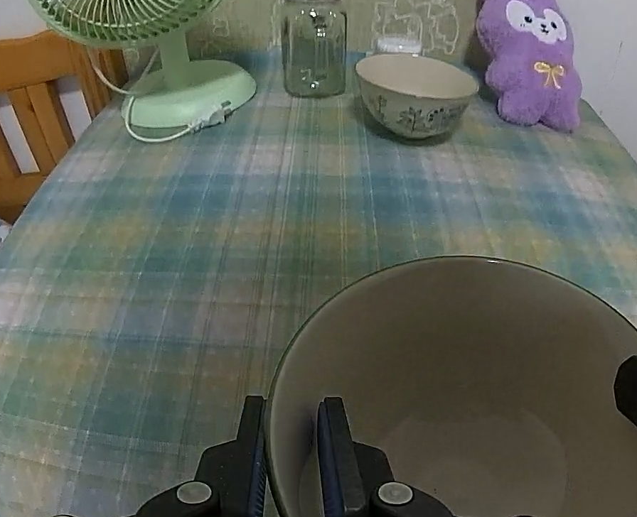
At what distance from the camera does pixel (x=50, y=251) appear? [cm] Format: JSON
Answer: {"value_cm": 32.7}
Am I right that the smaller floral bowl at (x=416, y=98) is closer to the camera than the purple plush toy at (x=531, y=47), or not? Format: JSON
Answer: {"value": true}
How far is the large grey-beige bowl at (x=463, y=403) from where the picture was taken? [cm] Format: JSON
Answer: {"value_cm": 14.8}
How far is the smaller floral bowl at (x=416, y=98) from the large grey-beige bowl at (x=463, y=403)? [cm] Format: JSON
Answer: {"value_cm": 29.8}
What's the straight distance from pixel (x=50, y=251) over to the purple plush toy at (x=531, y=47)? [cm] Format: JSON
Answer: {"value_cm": 56.8}
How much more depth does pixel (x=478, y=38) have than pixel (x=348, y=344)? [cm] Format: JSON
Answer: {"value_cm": 37.1}
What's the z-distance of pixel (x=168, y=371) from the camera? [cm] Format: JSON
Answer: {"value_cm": 25.4}
